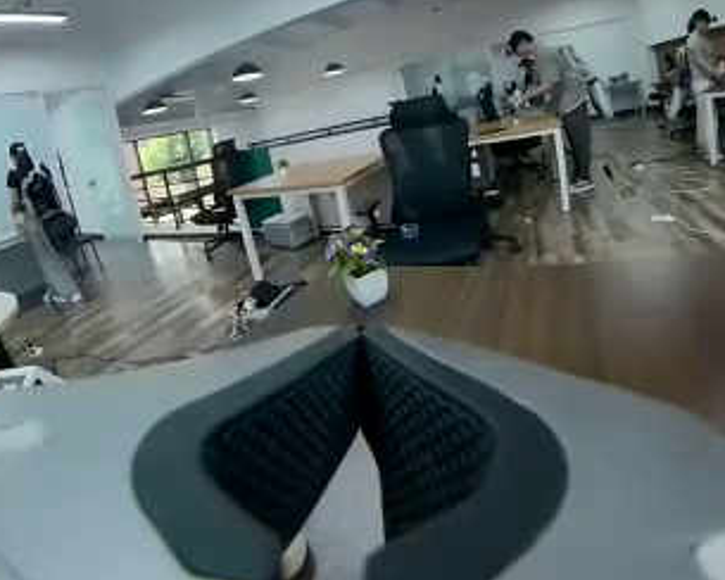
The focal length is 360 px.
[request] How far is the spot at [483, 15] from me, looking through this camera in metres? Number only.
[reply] 3.84
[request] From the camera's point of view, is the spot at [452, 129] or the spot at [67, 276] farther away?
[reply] spot at [67, 276]
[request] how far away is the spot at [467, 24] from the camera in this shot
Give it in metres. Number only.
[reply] 4.00
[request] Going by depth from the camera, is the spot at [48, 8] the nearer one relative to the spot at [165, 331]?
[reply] No.
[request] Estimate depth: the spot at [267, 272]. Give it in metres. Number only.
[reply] 2.99
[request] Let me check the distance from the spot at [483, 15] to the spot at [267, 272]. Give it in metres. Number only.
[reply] 4.47
